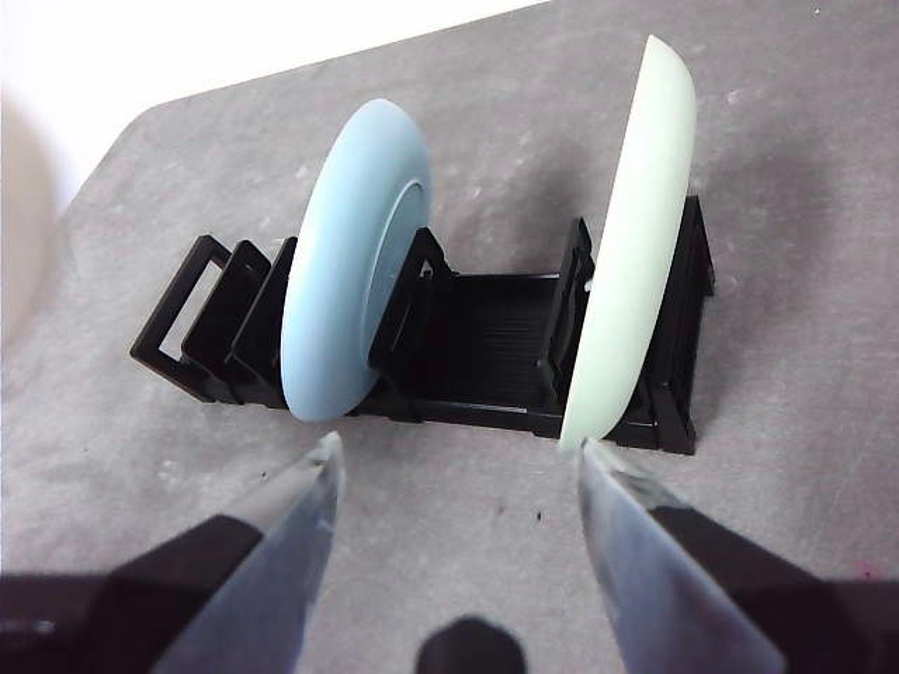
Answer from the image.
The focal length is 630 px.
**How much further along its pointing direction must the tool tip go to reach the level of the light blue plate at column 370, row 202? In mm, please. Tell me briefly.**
Roughly 205 mm ahead of the tips.

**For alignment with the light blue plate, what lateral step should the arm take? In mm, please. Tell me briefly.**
About 45 mm left, I think.

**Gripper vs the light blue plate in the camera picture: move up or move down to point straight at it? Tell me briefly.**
Looks like up.

